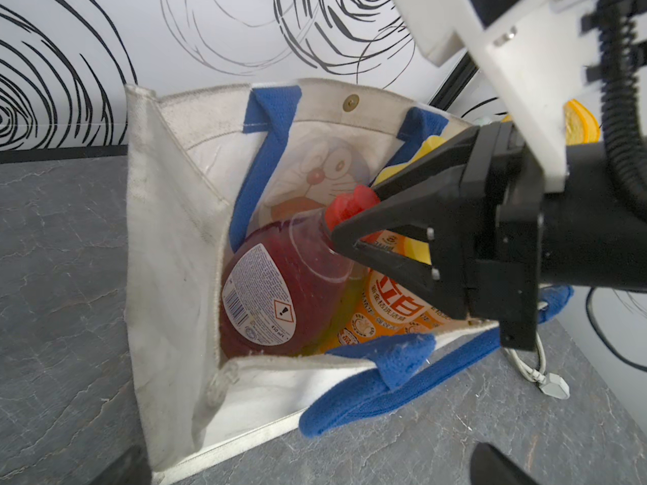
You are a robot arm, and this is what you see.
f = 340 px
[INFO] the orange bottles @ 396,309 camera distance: 0.27 meters.
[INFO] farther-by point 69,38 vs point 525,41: 0.23 meters.
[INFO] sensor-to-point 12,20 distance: 0.32 meters.
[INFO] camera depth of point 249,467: 0.30 meters.
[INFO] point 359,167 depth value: 0.31 meters.
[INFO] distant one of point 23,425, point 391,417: Point 391,417.
